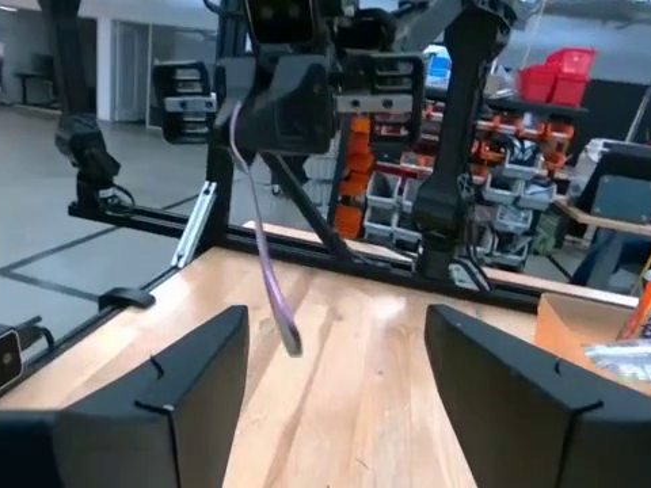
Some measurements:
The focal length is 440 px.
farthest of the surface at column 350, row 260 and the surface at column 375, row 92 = surface at column 350, row 260
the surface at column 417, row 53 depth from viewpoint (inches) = 10.2
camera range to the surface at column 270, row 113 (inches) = 9.6
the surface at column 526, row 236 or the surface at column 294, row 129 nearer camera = surface at column 294, row 129
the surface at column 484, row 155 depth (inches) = 83.4
